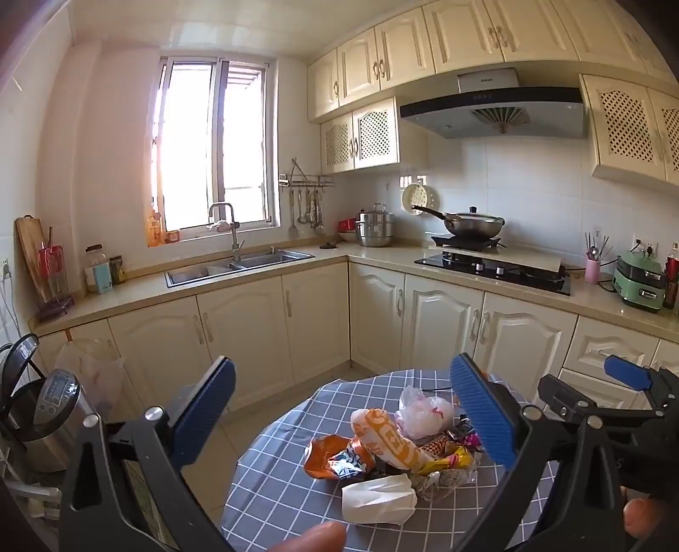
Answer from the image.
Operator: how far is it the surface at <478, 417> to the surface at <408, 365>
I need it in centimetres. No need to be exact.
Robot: Looks like 134 cm.
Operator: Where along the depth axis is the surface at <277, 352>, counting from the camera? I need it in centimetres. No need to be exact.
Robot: Maybe 132 cm.
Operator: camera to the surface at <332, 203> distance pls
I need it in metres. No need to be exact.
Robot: 2.04 m.
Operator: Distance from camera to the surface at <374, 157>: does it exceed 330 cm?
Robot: No.
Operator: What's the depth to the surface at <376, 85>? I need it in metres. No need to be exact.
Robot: 1.20 m.
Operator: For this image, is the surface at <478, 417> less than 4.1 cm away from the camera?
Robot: No.
